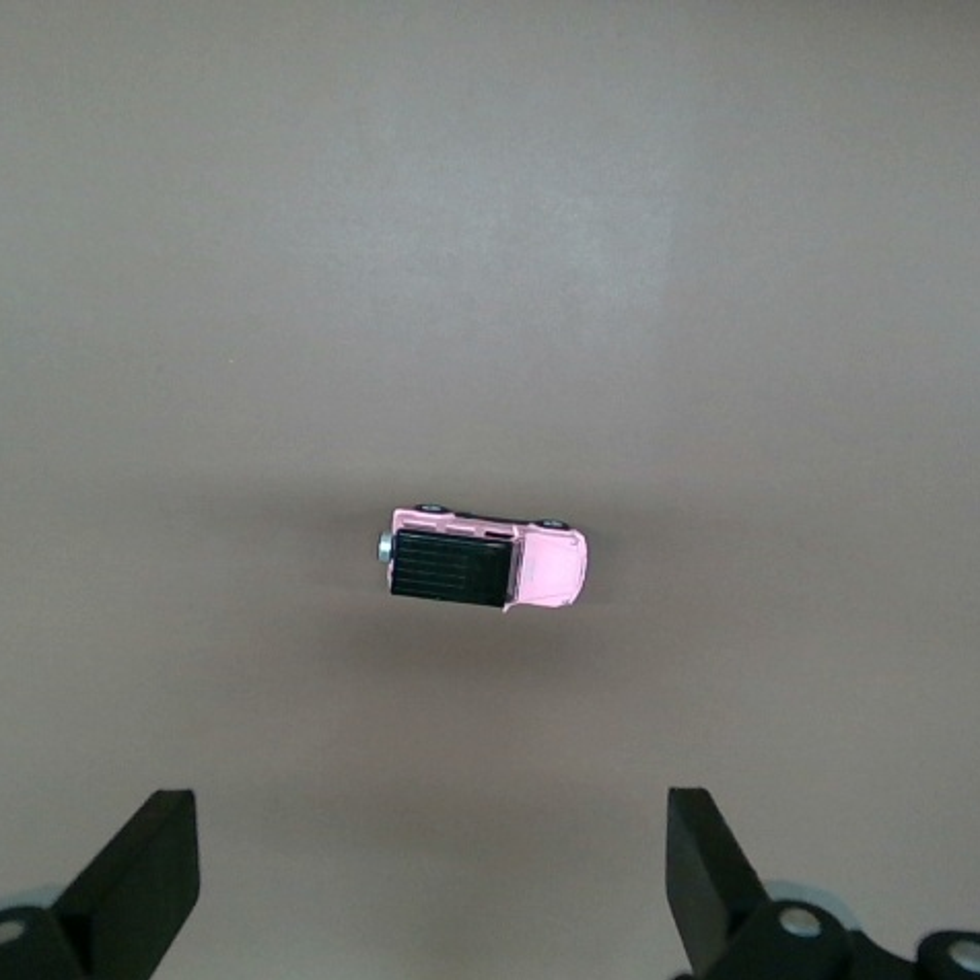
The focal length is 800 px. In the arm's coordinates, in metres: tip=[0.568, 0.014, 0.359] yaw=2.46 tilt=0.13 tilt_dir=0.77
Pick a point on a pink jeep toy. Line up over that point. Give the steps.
Pink jeep toy: at (443, 554)
Spot straight below the gripper: (476, 477)
Gap right in the image ≈ -0.019 m
Gap up in the image ≈ -0.037 m
Image right, in the arm's axes = (cos(yaw), sin(yaw)) = (cos(2.46), sin(2.46)) = (-0.777, 0.630)
Image up, in the arm's axes = (-sin(yaw), cos(yaw)) = (-0.630, -0.777)
Move = gap right × image right + gap up × image up = -0.019 × (-0.777, 0.630) + (-0.037) × (-0.630, -0.777) = (0.038, 0.017) m
Target = tip + move = (0.568, 0.014) + (0.038, 0.017) = (0.606, 0.031) m
Distance to move = √(0.038² + 0.017²) = 0.042 m
Lined up already (within 0.02 m)? 0.042 ≥ 0.02, so no
